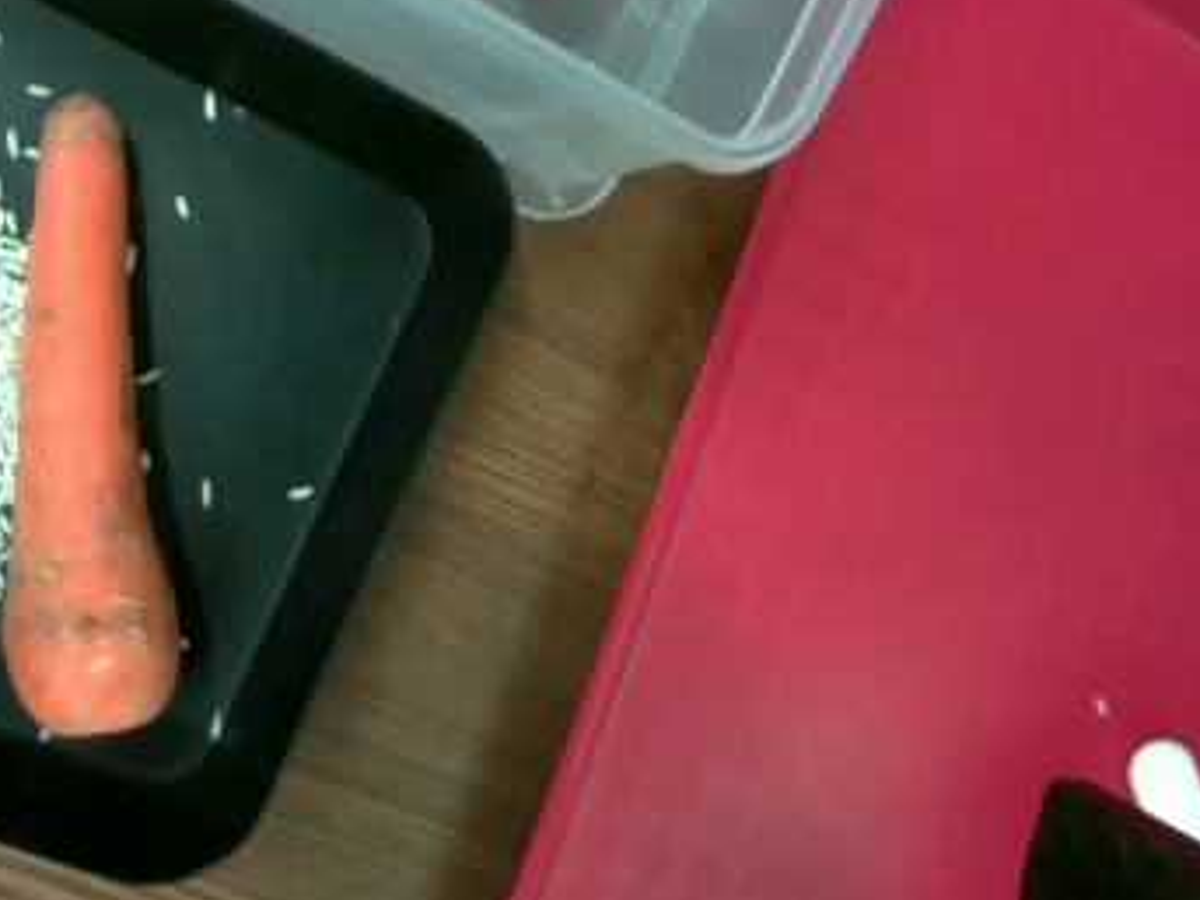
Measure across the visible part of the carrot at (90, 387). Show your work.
Physical size ≈ 14.5 cm
Endpoints: (90, 99), (90, 733)
Size in pixels = 733 - 99 = 634 px
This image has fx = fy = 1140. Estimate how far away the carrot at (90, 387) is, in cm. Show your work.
Distance = focal length · physical size / size in pixels = 1140 · 14.5 / 634 = 26.1 cm
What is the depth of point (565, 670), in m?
0.32
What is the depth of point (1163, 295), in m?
0.37
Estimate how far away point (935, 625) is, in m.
0.35
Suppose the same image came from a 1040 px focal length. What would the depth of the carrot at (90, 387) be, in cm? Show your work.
Distance = focal length · physical size / size in pixels = 1040 · 14.5 / 634 = 23.8 cm
